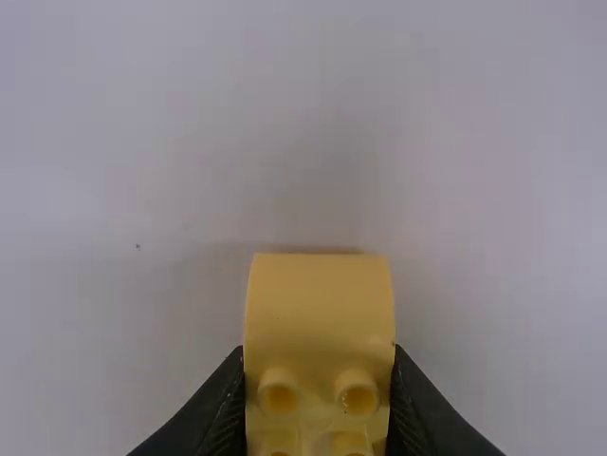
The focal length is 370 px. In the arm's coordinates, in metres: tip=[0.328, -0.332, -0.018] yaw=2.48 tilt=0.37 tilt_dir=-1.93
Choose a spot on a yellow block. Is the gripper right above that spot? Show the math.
Yellow block: at (320, 304)
Spot straight below the gripper: (313, 366)
Offset right in the picture ≈ 0.002 m
Offset up in the picture ≈ 0.020 m
Picture right, in the arm's axes = (cos(yaw), sin(yaw)) = (cos(2.48), sin(2.48)) = (-0.789, 0.614)
Picture up, in the arm's axes = (-sin(yaw), cos(yaw)) = (-0.614, -0.789)
Move = offset right × picture right + offset up × picture up = 0.002 × (-0.789, 0.614) + 0.020 × (-0.614, -0.789) = (-0.014, -0.015) m
New position = tip + move = (0.328, -0.332) + (-0.014, -0.015) = (0.314, -0.347) m
Length of the move = √((-0.014)² + (-0.015)²) = 0.021 m
Lined up (within 0.02 m)? 0.021 ≥ 0.02, so no
